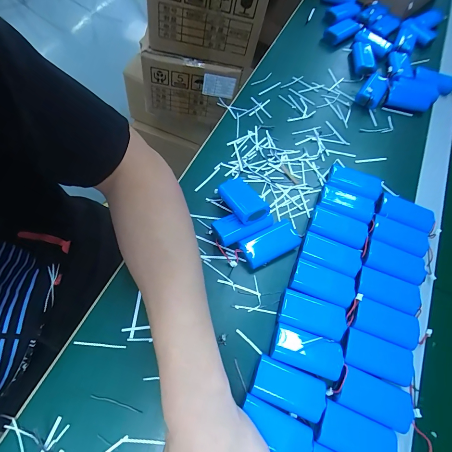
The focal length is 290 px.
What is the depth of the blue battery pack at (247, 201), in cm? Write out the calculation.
Endpoints: (224, 182), (260, 218)
True size ≈ 6.2 cm
Size in pixels = sqrt((260 - 224)^2 + (218 - 182)^2) = 51 px
Distance from the camera = focal length * true size / size in pixels = 290 * 6.2 / 51 = 35.3 cm
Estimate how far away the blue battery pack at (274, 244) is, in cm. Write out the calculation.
Endpoints: (244, 258), (295, 230)
True size ≈ 6.8 cm
Size in pixels = sqrt((295 - 244)^2 + (258 - 230)^2) = 58 px
Distance from the camera = focal length * true size / size in pixels = 290 * 6.8 / 58 = 34.0 cm
